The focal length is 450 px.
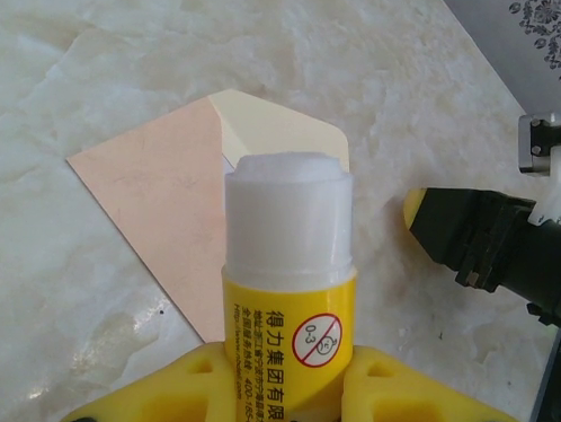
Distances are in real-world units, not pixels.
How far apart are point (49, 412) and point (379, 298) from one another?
227mm

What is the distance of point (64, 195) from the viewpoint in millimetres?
245

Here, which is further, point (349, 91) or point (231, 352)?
point (349, 91)

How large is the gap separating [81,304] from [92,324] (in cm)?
1.2

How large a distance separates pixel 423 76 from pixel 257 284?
476 mm

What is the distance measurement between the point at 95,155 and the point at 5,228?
64 millimetres

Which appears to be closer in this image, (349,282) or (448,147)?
(349,282)

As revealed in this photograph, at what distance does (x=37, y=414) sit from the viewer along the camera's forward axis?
0.666ft

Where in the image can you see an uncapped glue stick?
(288,265)

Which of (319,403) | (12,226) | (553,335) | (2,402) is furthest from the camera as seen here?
(553,335)

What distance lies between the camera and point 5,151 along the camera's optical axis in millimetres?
237

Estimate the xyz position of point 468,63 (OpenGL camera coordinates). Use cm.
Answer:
(23.9, 18.7, -56.0)

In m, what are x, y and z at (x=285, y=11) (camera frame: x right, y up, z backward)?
(0.005, 0.182, -0.405)

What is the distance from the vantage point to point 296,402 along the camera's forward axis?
70 mm

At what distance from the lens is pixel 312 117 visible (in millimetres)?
371

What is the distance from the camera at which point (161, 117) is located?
0.29 metres

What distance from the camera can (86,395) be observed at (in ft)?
0.71

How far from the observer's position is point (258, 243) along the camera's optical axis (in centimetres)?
7.3
